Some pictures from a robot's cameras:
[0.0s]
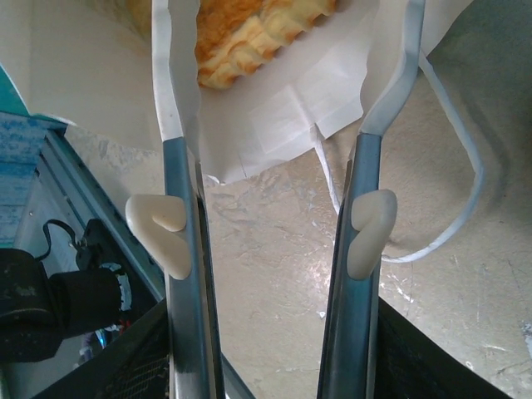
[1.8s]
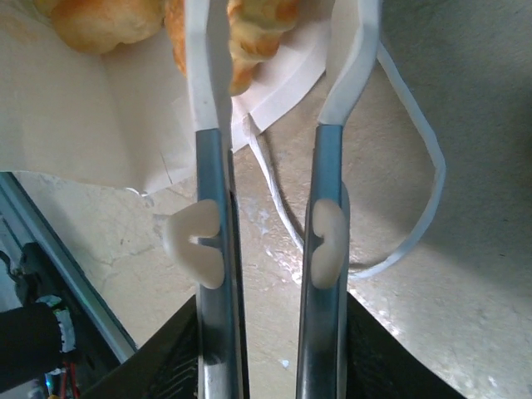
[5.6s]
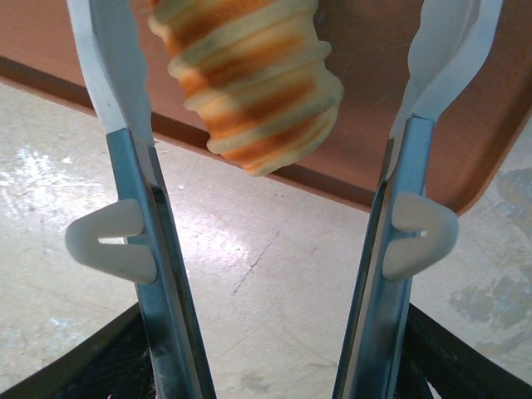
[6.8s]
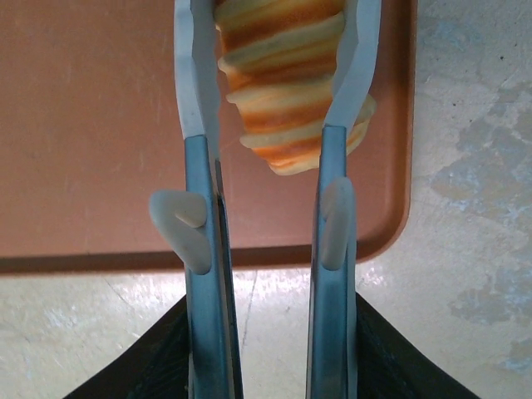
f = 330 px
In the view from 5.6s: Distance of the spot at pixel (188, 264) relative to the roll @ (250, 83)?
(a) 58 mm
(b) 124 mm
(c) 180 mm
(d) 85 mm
b
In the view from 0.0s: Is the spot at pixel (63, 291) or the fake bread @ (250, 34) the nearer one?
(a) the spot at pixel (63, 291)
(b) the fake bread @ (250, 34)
b
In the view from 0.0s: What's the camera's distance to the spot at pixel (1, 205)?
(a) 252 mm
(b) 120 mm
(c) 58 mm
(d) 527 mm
d
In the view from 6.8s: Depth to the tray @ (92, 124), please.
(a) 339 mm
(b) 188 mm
b
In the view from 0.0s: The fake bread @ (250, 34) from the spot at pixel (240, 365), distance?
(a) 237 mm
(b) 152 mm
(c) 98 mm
a
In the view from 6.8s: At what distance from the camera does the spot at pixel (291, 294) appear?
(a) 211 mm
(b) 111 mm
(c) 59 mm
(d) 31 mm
a
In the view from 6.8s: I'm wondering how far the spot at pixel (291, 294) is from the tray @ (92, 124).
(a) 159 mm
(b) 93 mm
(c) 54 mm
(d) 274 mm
a
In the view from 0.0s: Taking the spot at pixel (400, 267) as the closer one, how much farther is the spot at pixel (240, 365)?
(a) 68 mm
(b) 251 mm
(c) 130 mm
a
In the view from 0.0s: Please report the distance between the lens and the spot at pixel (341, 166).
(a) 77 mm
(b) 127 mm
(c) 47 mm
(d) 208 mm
d
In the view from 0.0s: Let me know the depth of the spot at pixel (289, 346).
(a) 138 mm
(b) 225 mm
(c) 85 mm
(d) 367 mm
b
